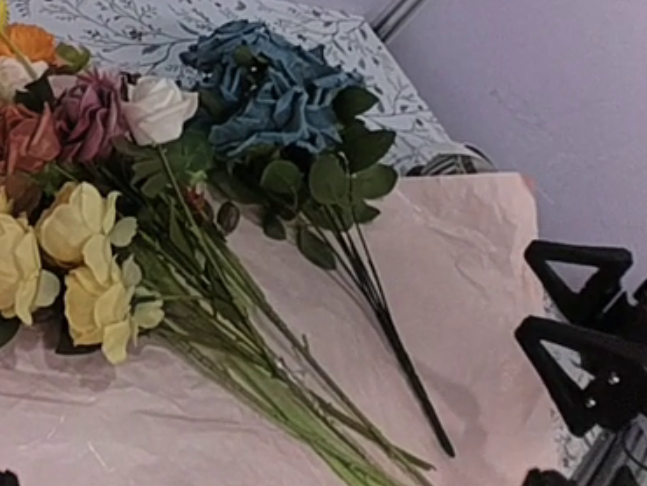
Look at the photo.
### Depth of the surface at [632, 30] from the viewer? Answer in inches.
27.5 in

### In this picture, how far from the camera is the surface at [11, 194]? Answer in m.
0.297 m

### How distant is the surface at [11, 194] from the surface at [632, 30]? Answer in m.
0.761 m

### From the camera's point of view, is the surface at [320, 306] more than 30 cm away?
Yep

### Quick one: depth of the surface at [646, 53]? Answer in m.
0.694 m

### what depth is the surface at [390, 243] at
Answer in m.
0.591 m

